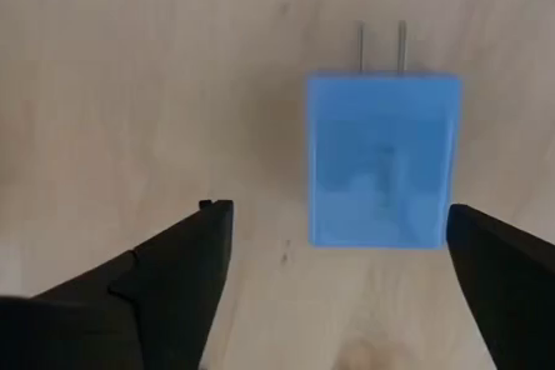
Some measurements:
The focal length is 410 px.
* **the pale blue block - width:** 4.4 cm.
